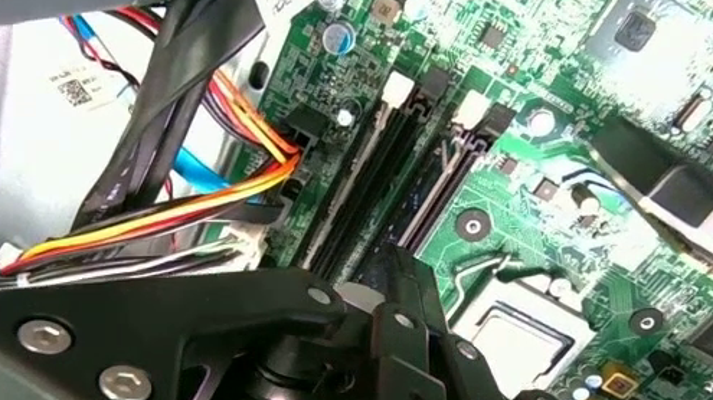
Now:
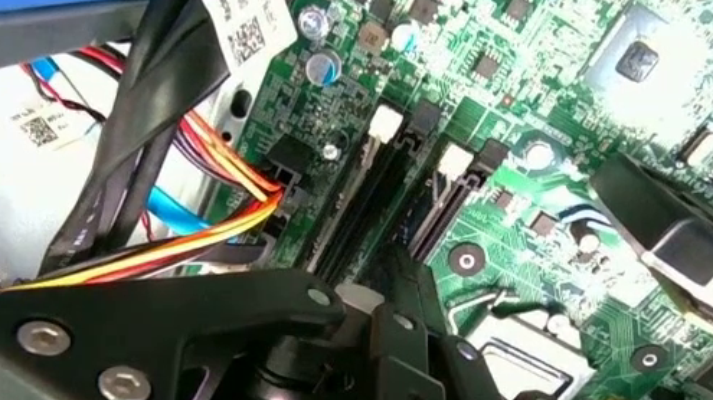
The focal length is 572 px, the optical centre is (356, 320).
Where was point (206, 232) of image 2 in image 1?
[227, 190]
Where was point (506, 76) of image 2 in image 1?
[511, 47]
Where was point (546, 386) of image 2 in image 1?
[548, 351]
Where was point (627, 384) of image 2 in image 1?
[626, 348]
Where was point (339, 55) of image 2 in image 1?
[353, 26]
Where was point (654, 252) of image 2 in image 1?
[651, 197]
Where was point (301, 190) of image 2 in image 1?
[317, 155]
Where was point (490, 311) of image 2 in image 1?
[495, 275]
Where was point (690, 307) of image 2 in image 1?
[684, 249]
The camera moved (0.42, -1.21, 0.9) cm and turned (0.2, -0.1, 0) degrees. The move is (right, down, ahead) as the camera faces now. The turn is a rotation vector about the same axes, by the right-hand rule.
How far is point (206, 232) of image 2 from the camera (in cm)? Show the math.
In image 1: (227, 190)
Lens distortion: small
Corrected for the turn = (227, 190) rotated by (-0.2, 0.1, 0) degrees = (228, 192)
Disparity in y = 192 − 232 = -40 px
Pixels from centre = 192 − 320 = -128 px
Depth = (focal length × move down − pixels from centre × move ahead) ÷ disparity = (572 × (-1.21) − (-128) × 0.9) ÷ (-40) = (-692.12 − (-115.2)) ÷ (-40) = -576.92 ÷ (-40) = 14.4 cm
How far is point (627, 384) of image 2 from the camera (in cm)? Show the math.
In image 1: (626, 348)
Lens distortion: small
Corrected for the turn = (626, 348) rotated by (-0.2, 0.1, 0) degrees = (627, 350)
Disparity in y = 350 − 384 = -34 px
Pixels from centre = 350 − 320 = 30 px
Depth = (focal length × move down − pixels from centre × move ahead) ÷ disparity = (572 × (-1.21) − 30 × 0.9) ÷ (-34) = (-692.12 − 27) ÷ (-34) = -719.12 ÷ (-34) = 21.2 cm
